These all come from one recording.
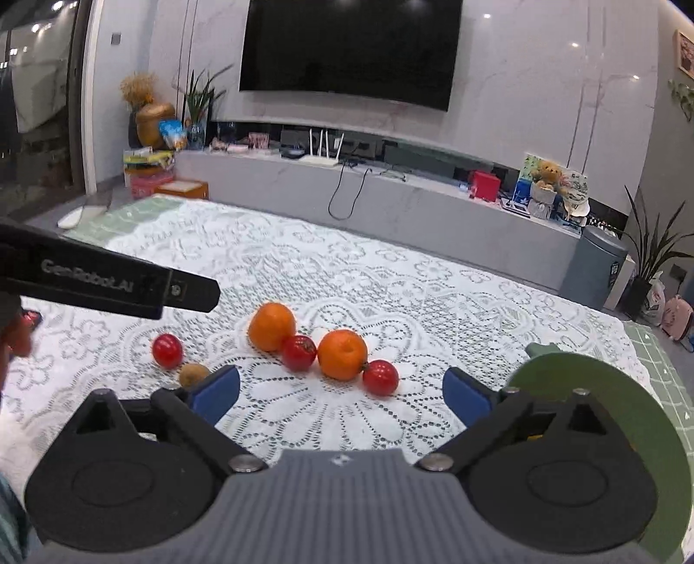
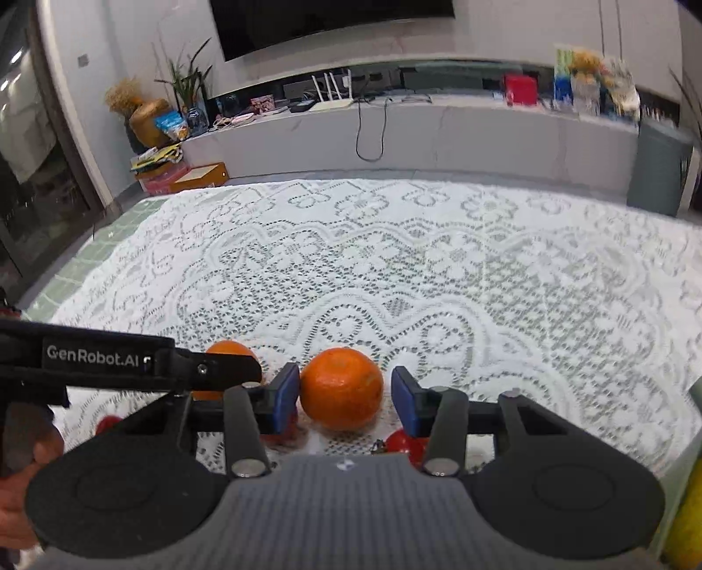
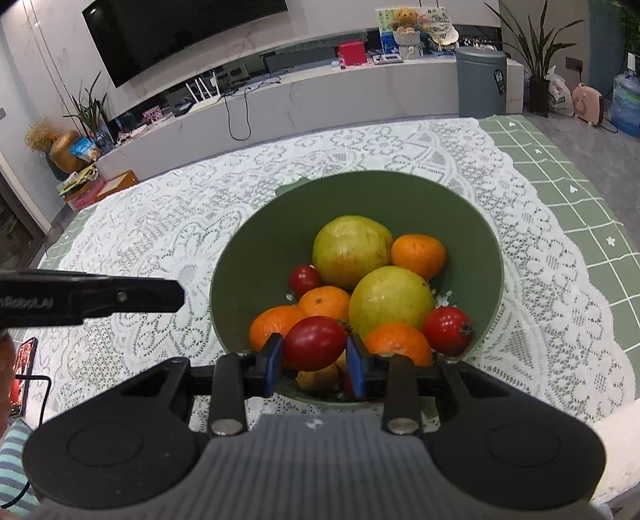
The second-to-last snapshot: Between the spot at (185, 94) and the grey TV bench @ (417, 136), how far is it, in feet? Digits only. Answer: 5
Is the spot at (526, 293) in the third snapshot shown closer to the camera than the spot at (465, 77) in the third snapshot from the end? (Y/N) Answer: Y
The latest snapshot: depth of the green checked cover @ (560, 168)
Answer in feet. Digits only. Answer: 1
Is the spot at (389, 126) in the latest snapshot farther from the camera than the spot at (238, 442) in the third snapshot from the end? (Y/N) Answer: Y
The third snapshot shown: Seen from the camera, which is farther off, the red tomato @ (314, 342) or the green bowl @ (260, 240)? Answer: green bowl
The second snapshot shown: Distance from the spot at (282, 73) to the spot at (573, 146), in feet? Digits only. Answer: 5
